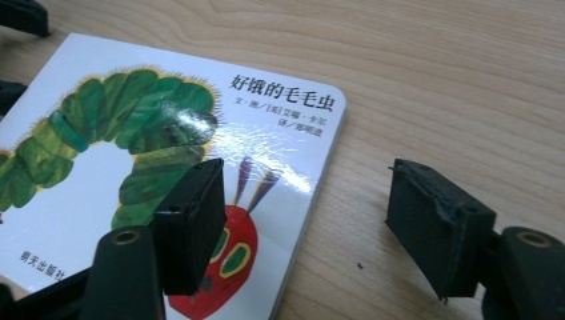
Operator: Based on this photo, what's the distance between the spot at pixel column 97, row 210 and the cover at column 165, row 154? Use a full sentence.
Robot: The estimated distance from the cover at column 165, row 154 to the spot at pixel column 97, row 210 is 3.9 cm.
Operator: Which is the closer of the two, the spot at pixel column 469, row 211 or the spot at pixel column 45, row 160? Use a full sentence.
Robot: Between the spot at pixel column 469, row 211 and the spot at pixel column 45, row 160, the one that comes first in depth is the spot at pixel column 469, row 211.
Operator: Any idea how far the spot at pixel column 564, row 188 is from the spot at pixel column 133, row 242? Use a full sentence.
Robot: The estimated distance from the spot at pixel column 133, row 242 to the spot at pixel column 564, row 188 is 14.3 cm.
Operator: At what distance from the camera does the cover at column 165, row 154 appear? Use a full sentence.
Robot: The range from the camera to the cover at column 165, row 154 is 13.6 cm.
